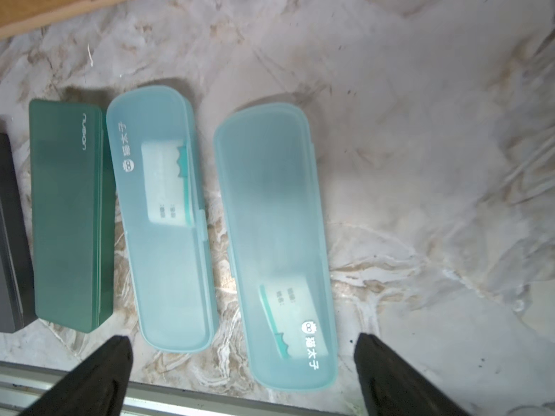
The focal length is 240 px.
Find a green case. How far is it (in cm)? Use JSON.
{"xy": [71, 166], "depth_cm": 20.5}
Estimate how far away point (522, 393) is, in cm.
18.0
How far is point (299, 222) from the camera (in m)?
0.191
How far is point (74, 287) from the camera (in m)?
0.222
